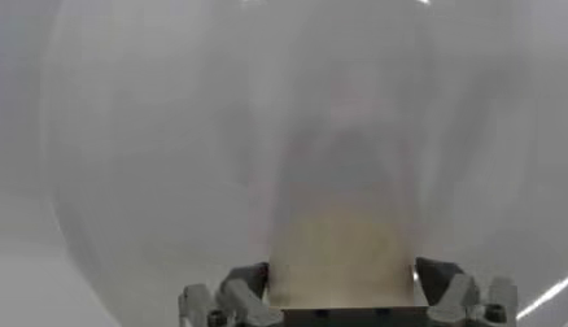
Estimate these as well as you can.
> What depth would a depth sensor at the camera report for the spot at pixel (16, 321)? Tell me briefly.
Looks like 258 millimetres.
> What depth would a depth sensor at the camera report for the spot at pixel (556, 177)? Tell me briefly.
Looks like 222 millimetres.
> What depth would a depth sensor at the camera report for the spot at pixel (158, 236)? Tell me briefly.
Looks like 247 millimetres.
